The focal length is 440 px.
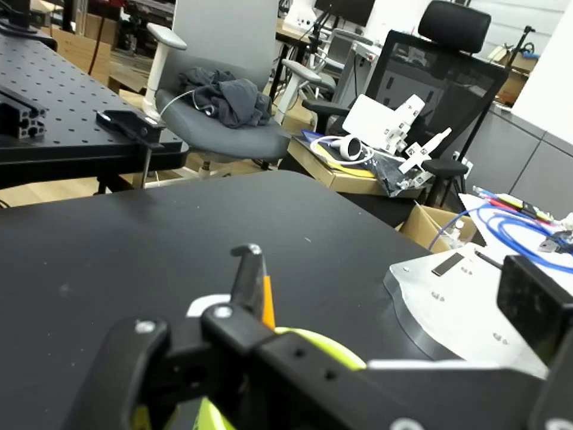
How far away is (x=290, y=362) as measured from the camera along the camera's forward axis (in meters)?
0.088

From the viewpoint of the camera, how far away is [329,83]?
335.9 cm

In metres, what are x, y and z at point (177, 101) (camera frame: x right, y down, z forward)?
(-0.409, -0.427, 1.669)

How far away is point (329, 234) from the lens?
1.803 feet

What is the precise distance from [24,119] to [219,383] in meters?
0.429

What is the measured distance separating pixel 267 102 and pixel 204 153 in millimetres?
424

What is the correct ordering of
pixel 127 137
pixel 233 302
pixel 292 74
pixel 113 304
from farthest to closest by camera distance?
pixel 292 74
pixel 127 137
pixel 113 304
pixel 233 302

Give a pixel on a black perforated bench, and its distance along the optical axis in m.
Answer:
[67, 114], 0.539 m

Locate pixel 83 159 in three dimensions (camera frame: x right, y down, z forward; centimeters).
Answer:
(-21.9, -6.0, 48.2)

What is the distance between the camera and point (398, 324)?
1.404ft

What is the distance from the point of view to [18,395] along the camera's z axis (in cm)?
25.1

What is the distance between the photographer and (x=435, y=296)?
0.462 m

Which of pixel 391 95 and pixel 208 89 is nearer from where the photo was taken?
pixel 208 89

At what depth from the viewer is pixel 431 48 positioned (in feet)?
5.882

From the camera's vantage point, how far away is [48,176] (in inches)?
18.26

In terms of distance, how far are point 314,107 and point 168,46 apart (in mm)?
579

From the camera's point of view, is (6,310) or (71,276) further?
(71,276)

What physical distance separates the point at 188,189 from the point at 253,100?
1.214 metres
